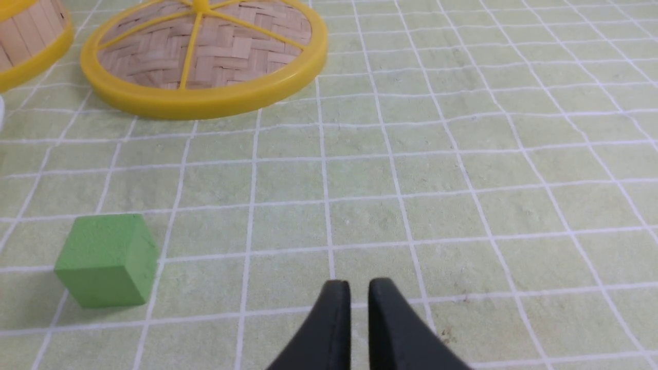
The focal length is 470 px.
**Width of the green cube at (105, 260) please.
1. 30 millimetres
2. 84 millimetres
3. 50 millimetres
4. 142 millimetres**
3

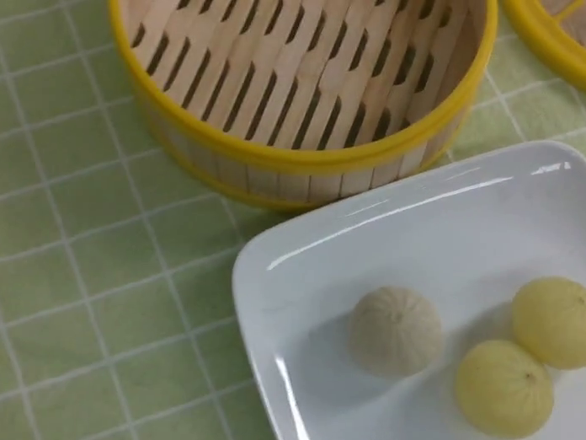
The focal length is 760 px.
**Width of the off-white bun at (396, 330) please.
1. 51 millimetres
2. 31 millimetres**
1

